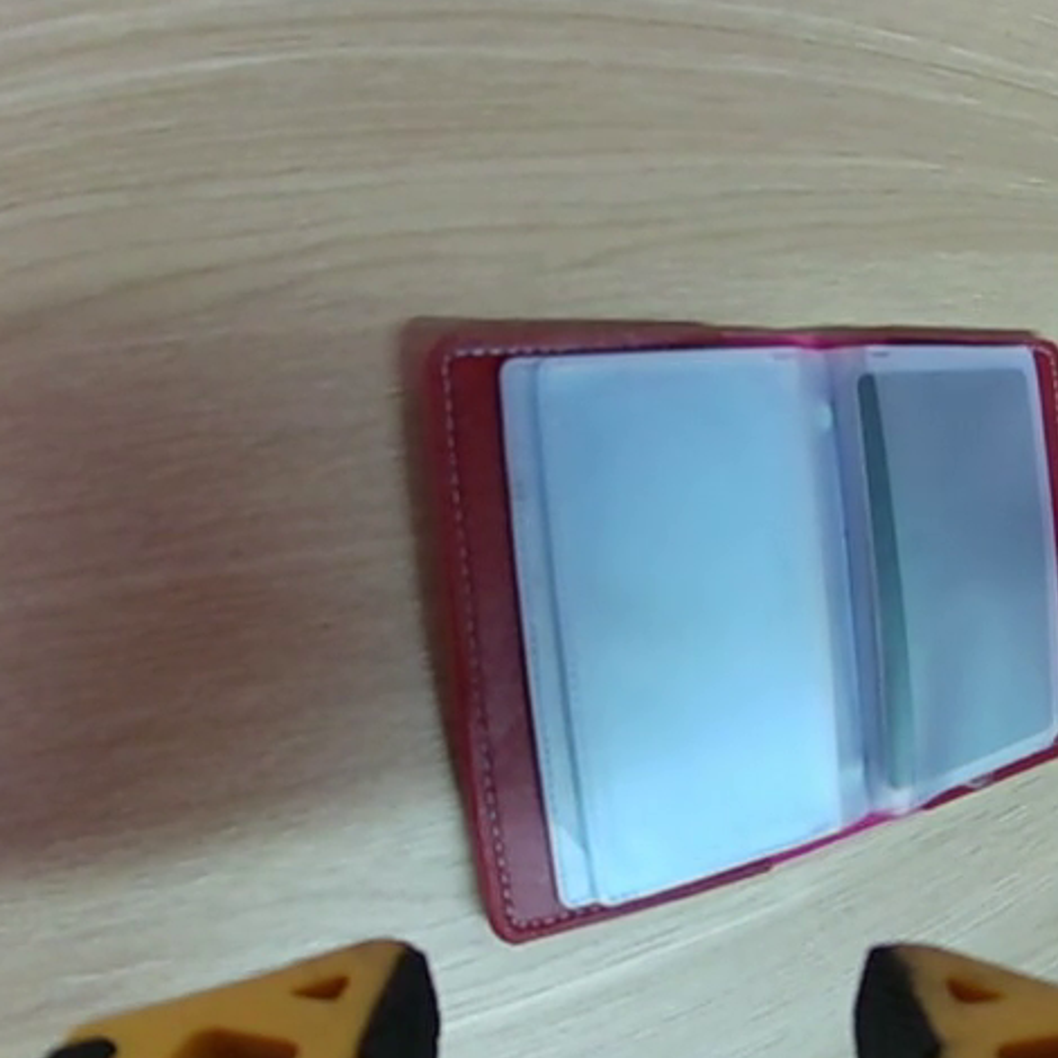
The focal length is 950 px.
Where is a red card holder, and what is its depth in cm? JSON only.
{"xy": [464, 716], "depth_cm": 15.4}
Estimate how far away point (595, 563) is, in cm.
15.9
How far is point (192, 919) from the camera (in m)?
0.135
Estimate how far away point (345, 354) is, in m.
0.150
